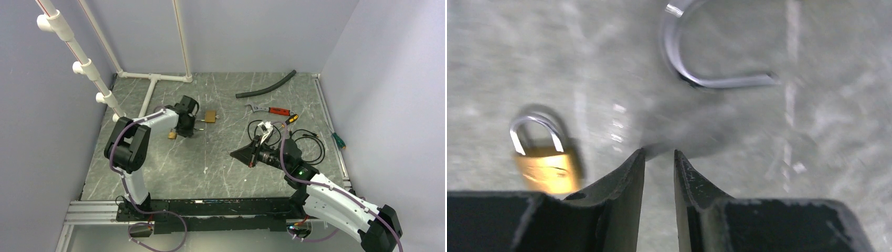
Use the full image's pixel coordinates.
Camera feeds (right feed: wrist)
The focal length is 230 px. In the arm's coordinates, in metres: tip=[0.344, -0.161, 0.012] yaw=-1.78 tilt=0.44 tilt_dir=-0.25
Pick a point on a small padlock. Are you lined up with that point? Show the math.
Small padlock: pixel (547, 168)
Going straight down, the gripper lands at: (659, 152)
Gap right in the image: about -0.072 m
Gap up in the image: about -0.005 m
Image right, in the arm's axes = (cos(yaw), sin(yaw)) = (cos(-1.78), sin(-1.78)) = (-0.208, -0.978)
Image up, in the arm's axes = (-sin(yaw), cos(yaw)) = (0.978, -0.208)
Move = gap right * image right + gap up * image up = -0.072 * (-0.208, -0.978) + (-0.005) * (0.978, -0.208) = (0.010, 0.071) m
Target = tip + move = (0.344, -0.161) + (0.010, 0.071) = (0.354, -0.090) m
Length of the move = sqrt(0.010^2 + 0.071^2) = 0.072 m
Lined up (within 0.02 m)? 0.072 >= 0.02, so no
